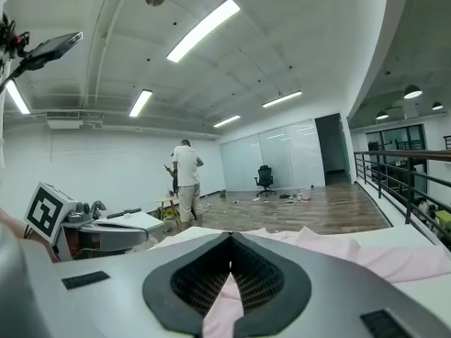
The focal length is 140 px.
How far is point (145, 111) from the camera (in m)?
3.522
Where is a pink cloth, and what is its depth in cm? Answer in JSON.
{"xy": [344, 248], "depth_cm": 37.3}
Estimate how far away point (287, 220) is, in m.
2.260
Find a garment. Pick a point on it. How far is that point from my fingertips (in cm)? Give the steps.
Where the fingertips would meet: at (221, 231), depth ≈ 10.7 cm
Garment: at (186, 157), depth ≈ 247.3 cm
Ahead = object depth - fingertip depth = 247.3 - 10.7 = 236.6 cm
Right of the fingertips ≈ -81.4 cm
Down from the fingertips ≈ -21.3 cm
Distance = sqrt(ahead^2 + right^2 + down^2) = sqrt(236.6^2 + (-81.4)^2 + (-21.3)^2) = 251.1 cm
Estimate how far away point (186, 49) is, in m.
1.691
